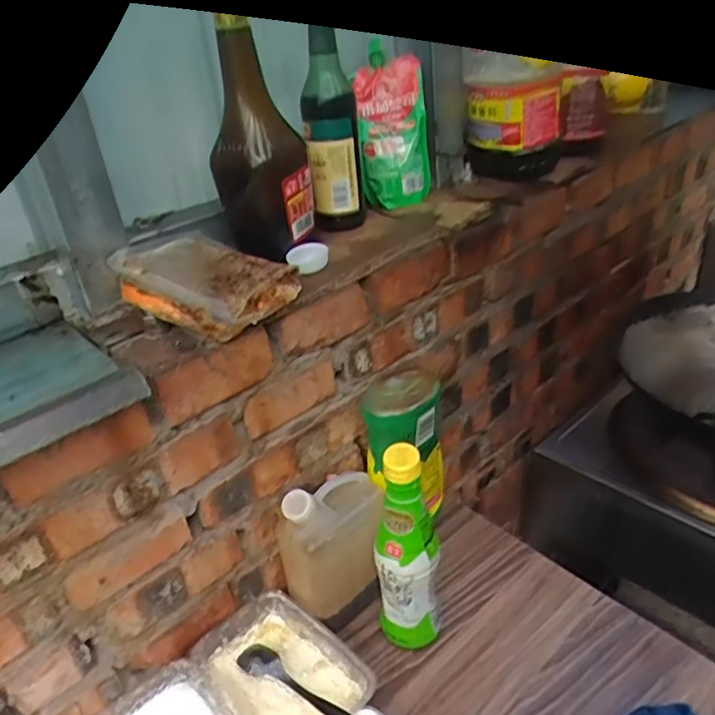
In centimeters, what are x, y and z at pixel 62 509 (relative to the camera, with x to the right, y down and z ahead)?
(-23.2, 12.0, 48.0)

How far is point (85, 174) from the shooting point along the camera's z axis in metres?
0.528

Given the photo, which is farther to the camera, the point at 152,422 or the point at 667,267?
the point at 667,267

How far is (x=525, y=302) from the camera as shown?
885 millimetres

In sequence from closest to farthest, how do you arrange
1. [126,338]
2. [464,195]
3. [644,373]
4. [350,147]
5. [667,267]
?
[126,338] < [350,147] < [464,195] < [644,373] < [667,267]

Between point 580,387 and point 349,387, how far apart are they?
56.7 cm

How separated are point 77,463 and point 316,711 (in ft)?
1.051

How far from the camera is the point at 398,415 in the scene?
2.060 feet

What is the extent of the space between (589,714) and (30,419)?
0.558m

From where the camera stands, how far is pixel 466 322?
77.4 cm

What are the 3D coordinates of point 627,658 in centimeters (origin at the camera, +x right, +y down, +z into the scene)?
(27.5, 30.8, 62.3)

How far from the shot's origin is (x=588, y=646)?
63.3 centimetres

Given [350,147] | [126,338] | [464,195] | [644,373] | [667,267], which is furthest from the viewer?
[667,267]

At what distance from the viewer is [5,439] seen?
414mm

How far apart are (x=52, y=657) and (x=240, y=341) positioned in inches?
12.31

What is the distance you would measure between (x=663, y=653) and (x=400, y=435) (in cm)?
35.0

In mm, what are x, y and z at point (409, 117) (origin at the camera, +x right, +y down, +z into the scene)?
(66, -305, 776)

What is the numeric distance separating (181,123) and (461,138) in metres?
0.401

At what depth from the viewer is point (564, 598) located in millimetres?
685

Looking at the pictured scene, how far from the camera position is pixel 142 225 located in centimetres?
64.0

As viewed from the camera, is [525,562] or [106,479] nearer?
[106,479]

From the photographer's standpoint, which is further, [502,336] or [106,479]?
[502,336]

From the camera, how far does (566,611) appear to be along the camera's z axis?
0.670 metres
